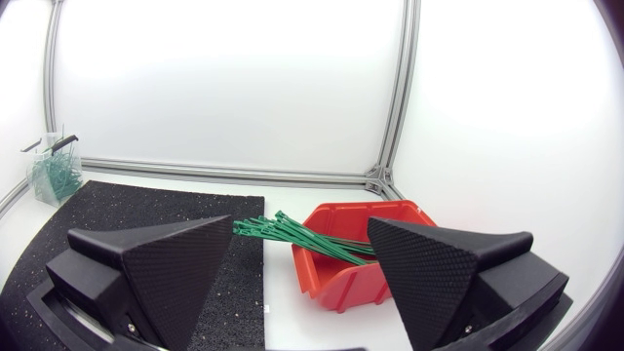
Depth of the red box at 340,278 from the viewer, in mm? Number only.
244
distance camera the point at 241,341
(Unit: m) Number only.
0.218
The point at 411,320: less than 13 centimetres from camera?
Yes
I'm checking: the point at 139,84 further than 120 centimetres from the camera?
No
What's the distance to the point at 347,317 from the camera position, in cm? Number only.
28.5
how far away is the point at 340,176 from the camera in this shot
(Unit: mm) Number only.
681
